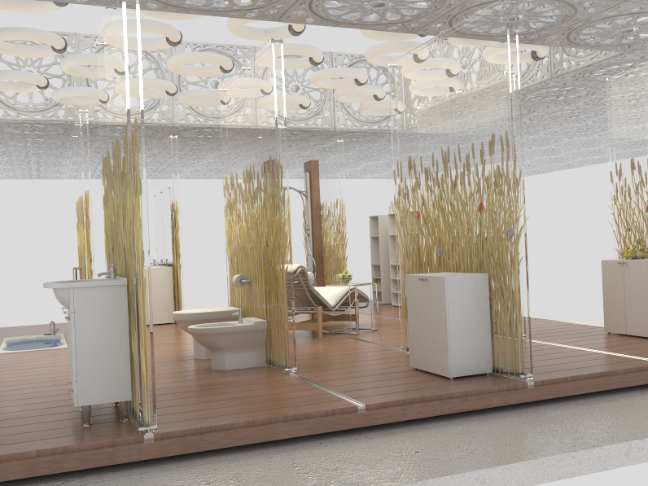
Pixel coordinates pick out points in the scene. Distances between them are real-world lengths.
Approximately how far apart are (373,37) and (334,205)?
438cm

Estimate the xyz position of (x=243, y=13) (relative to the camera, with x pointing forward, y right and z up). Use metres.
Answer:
(5.59, -0.62, 1.77)

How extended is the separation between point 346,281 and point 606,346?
2952 millimetres

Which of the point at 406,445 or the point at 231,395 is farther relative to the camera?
the point at 231,395

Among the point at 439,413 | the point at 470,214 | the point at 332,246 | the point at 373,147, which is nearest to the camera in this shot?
the point at 439,413

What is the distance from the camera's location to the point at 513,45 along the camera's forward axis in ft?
16.1

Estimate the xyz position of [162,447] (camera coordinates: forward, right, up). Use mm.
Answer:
(3884, -860, -1090)

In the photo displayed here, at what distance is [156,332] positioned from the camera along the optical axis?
9.13 meters

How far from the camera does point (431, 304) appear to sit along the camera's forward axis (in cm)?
521

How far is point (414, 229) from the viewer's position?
6.17m

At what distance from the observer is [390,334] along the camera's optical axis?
7.74 metres

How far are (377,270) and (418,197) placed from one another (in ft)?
20.1

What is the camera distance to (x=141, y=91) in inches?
155

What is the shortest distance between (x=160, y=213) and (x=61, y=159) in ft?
11.4

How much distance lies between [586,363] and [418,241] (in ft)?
5.46

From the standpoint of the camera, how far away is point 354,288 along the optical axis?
8.56 meters

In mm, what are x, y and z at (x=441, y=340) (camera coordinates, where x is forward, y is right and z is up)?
(5092, 836, -694)

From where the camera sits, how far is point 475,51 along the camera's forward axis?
17.1 feet

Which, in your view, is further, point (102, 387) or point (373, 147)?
point (373, 147)

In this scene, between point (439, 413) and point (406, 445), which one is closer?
point (406, 445)

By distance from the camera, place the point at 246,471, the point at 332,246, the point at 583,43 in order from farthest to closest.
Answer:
the point at 332,246 > the point at 583,43 > the point at 246,471

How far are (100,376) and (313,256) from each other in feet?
25.1

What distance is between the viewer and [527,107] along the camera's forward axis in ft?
32.4
